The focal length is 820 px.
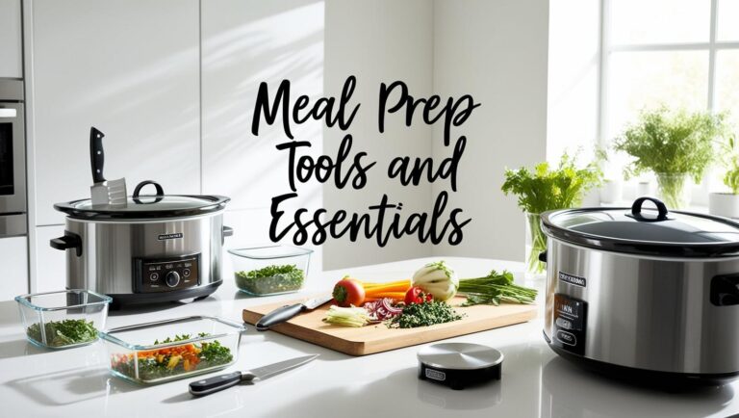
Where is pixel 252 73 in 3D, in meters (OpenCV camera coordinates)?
(-0.52, -0.60, 3.65)

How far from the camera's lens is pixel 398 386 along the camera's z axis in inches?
56.3

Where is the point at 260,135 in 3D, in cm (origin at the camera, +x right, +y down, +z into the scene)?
(-49, -33, 370)

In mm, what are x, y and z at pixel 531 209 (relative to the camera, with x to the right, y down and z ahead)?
(454, 1, 2303)

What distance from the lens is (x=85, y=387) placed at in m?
1.41

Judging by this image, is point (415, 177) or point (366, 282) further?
point (415, 177)

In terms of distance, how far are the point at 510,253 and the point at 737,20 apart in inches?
68.4

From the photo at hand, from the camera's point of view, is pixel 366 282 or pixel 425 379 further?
pixel 366 282

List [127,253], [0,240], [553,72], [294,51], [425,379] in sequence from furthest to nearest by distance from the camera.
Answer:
[553,72] → [294,51] → [0,240] → [127,253] → [425,379]

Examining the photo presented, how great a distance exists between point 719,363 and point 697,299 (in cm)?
12

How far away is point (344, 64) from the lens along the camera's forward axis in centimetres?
480

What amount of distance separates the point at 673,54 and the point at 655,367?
345 centimetres

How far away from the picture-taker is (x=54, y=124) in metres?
3.12

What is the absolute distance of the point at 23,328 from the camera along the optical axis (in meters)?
1.79

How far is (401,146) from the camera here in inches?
203

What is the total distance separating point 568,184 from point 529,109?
2.44 m

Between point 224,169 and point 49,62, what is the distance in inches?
33.6

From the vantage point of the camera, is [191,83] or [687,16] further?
[687,16]

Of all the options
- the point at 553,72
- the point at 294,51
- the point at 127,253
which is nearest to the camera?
the point at 127,253

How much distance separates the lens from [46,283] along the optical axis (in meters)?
3.12

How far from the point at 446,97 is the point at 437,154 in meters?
0.38

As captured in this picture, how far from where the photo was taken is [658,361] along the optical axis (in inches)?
53.8

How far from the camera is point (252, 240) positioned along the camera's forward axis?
3.70m
